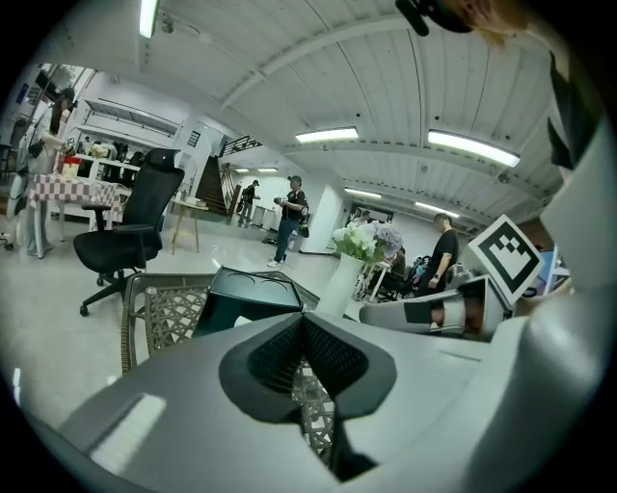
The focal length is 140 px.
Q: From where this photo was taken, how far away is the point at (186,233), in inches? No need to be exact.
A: 73 in
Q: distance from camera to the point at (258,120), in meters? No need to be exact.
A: 2.67 m
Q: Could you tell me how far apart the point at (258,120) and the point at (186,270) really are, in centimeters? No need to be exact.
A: 341 cm
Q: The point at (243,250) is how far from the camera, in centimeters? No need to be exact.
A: 290 cm
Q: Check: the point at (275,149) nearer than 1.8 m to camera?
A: No
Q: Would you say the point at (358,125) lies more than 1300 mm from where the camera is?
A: Yes
